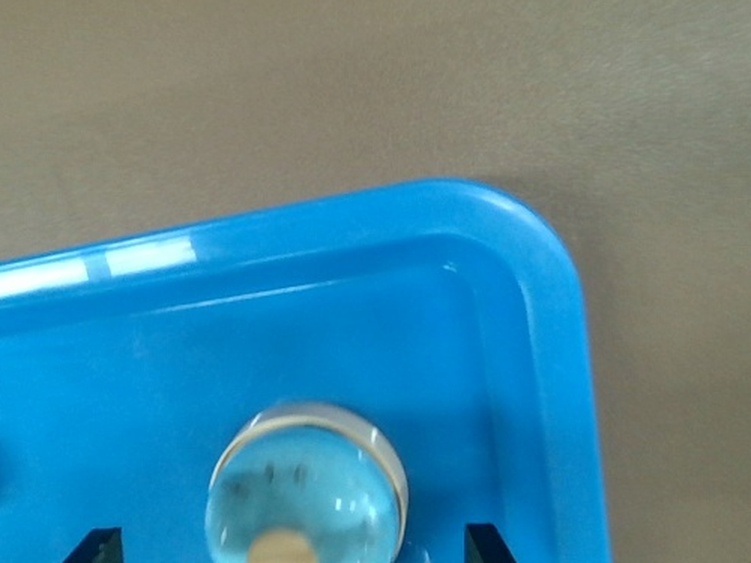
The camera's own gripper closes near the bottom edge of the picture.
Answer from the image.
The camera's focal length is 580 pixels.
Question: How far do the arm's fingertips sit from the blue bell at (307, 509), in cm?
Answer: 1

